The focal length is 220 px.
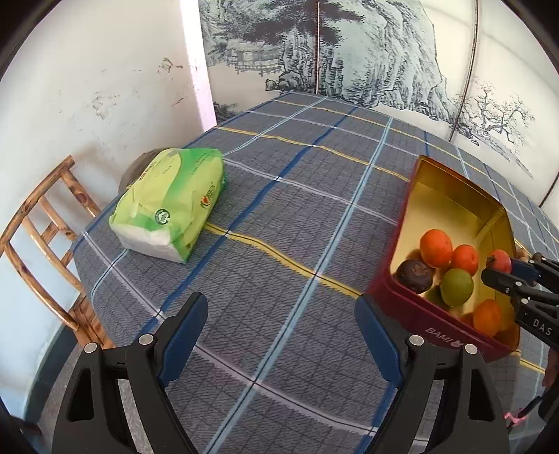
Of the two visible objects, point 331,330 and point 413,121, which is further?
point 413,121

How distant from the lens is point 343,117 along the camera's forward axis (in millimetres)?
439

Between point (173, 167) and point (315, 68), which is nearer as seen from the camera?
point (173, 167)

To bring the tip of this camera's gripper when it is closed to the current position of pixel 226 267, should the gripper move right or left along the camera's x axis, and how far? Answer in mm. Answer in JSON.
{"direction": "left", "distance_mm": 50}

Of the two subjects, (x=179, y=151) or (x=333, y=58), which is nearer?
(x=179, y=151)

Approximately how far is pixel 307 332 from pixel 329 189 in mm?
181

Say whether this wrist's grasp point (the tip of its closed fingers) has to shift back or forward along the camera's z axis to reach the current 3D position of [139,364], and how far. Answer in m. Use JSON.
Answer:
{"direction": "back", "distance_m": 0.078}

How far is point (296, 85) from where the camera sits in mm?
629

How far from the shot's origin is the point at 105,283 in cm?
18.1

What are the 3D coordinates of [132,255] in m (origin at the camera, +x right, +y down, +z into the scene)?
(-0.172, 0.022, 0.207)

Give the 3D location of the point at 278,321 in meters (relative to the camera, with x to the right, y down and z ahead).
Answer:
(-0.001, 0.070, 0.169)

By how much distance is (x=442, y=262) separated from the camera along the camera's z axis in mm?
172

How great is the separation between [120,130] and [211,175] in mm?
729

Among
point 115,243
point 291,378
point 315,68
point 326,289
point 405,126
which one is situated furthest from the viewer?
point 315,68

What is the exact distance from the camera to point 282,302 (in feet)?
0.59

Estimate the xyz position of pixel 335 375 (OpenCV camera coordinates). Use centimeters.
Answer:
(4.3, 10.8, 13.8)

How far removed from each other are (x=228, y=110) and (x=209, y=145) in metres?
0.63

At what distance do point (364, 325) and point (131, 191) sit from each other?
0.783 ft

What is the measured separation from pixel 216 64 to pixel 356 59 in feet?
1.85

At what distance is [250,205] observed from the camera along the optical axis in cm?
25.1

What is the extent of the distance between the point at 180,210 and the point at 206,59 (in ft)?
2.91

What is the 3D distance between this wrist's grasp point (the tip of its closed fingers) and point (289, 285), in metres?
0.06

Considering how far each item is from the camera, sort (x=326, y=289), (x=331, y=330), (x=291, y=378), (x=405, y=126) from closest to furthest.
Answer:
(x=291, y=378), (x=331, y=330), (x=326, y=289), (x=405, y=126)

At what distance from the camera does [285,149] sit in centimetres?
33.2

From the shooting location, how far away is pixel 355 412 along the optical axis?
0.12 metres

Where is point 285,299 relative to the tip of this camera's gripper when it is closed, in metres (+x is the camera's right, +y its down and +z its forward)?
(0.005, 0.020, 0.050)

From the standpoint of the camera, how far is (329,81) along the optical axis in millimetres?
571
